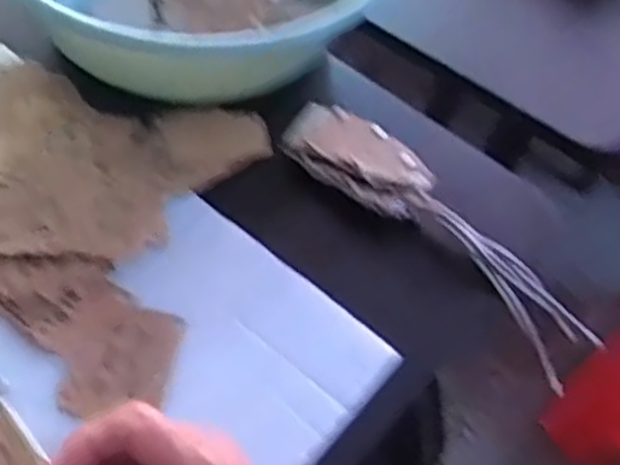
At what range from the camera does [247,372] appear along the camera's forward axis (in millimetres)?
440

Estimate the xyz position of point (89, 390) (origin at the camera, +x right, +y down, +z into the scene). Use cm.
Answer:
(-11.9, 8.5, 41.9)

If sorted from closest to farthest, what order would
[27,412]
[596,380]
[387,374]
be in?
1. [27,412]
2. [387,374]
3. [596,380]

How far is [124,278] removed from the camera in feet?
1.501

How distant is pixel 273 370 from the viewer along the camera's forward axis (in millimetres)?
441

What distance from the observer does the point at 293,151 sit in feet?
1.762

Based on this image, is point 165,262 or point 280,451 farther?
point 165,262

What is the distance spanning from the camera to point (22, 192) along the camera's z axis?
46.7 centimetres

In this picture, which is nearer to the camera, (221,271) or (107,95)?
(221,271)

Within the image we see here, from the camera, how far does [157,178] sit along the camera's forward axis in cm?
50.5

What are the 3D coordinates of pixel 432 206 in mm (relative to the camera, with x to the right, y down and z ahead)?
(80, -18, 519)

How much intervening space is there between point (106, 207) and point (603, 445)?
0.948m

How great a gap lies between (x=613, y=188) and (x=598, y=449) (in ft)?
1.805

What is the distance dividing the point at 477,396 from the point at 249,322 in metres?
0.860

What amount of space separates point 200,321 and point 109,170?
12.1 centimetres

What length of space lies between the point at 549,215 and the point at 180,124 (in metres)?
1.155

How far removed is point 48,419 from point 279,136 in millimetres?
248

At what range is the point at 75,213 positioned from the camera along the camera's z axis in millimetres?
463

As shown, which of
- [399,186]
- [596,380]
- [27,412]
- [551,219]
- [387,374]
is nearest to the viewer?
[27,412]

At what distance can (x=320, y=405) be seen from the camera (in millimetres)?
435

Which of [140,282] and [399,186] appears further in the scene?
[399,186]

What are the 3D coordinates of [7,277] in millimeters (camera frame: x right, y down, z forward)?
(-172, 26, 434)

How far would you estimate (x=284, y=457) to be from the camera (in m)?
0.423
